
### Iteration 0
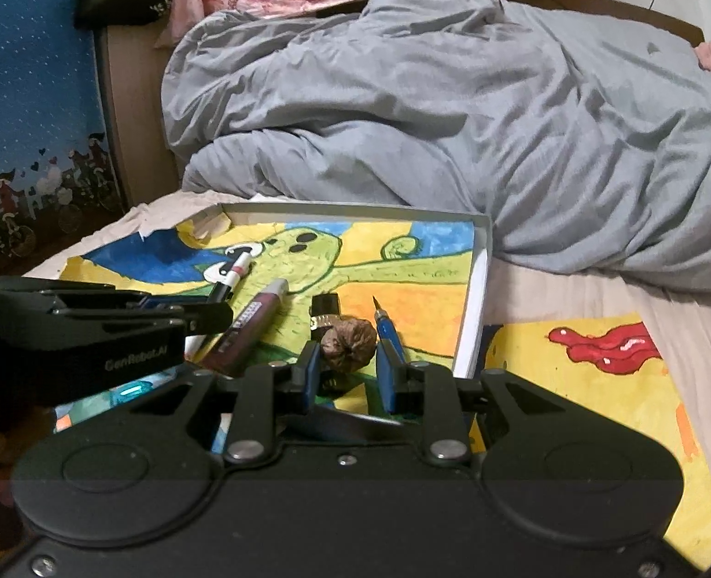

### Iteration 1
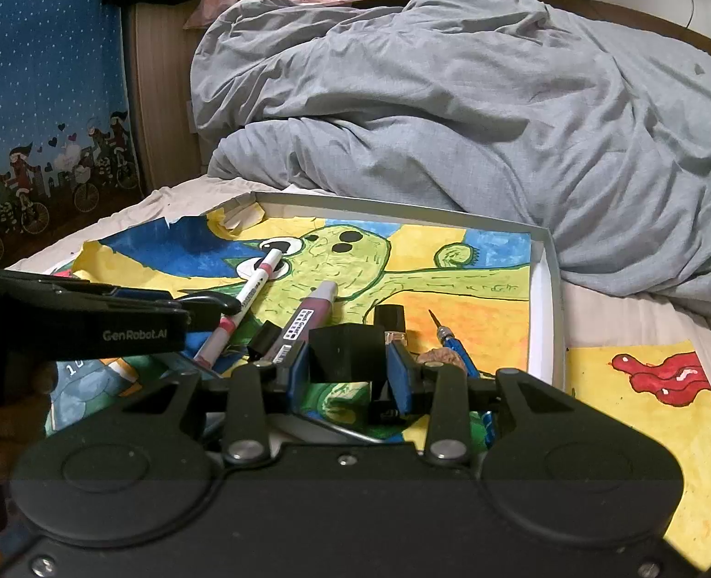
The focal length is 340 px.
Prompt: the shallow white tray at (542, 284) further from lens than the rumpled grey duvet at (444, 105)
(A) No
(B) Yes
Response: A

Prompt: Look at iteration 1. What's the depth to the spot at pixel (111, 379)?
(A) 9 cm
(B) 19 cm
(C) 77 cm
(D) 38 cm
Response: B

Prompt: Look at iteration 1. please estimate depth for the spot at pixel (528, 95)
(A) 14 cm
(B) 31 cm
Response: B

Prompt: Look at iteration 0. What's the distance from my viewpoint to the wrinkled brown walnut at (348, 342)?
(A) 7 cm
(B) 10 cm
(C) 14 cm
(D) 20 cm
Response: C

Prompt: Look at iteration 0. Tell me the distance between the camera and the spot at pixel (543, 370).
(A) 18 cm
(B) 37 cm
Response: A

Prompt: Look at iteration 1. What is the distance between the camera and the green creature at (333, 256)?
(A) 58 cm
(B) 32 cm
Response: B

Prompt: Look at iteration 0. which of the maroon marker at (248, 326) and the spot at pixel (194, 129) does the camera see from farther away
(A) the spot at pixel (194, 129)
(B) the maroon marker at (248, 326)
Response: A

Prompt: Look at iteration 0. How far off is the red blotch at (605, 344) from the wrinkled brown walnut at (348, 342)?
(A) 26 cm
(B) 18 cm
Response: B

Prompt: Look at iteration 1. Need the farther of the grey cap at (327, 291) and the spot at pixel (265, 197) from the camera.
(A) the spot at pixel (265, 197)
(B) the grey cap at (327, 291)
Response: A

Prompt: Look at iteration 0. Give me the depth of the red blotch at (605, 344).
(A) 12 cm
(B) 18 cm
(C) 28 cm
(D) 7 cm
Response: B

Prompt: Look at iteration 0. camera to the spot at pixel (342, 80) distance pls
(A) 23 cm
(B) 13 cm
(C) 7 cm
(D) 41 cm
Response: D

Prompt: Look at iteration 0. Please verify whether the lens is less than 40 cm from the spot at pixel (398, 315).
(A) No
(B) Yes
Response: B

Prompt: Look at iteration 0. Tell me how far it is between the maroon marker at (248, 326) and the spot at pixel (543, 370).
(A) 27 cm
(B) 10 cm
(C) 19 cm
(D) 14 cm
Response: C

